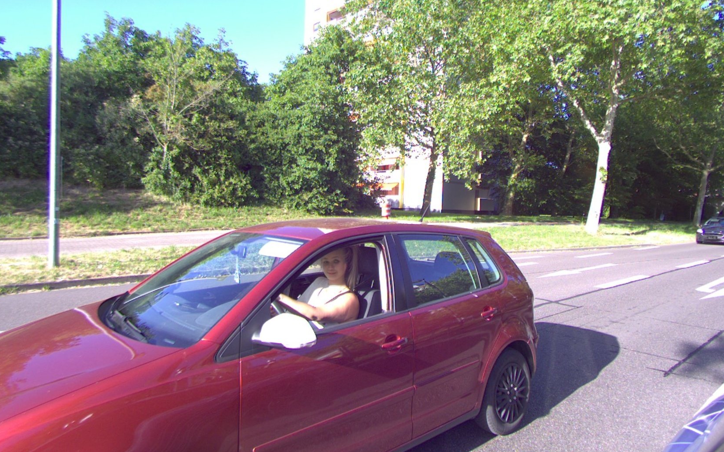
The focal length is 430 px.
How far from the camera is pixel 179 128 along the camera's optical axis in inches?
730

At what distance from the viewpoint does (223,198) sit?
64.4 feet

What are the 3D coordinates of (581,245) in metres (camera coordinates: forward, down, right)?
(18.49, 0.80, 9.16)

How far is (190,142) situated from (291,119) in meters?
5.44

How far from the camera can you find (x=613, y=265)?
12621mm

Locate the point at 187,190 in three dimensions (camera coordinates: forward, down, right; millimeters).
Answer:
(19194, -1533, -7821)

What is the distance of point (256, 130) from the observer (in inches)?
863

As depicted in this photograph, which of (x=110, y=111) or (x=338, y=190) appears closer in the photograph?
(x=110, y=111)

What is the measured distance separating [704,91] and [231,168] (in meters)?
23.8

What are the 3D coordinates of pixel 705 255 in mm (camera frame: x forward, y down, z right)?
(16111, 1027, 12387)

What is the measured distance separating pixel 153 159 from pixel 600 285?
58.3 feet

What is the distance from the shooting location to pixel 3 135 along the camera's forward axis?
677 inches

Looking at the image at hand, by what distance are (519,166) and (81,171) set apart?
100ft

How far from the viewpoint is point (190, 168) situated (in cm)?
1984

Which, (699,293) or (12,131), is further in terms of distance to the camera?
(12,131)

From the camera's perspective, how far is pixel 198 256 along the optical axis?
2768 millimetres

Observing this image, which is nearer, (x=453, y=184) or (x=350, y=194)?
(x=350, y=194)

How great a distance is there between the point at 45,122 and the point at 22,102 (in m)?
3.24

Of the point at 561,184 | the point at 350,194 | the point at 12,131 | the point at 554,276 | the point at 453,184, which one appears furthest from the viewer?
the point at 453,184

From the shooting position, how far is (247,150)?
70.6ft

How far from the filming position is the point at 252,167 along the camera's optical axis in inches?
875

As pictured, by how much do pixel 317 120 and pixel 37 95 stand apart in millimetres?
12368

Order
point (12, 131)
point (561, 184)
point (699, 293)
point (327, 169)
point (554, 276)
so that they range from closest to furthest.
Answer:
point (699, 293) < point (554, 276) < point (12, 131) < point (327, 169) < point (561, 184)
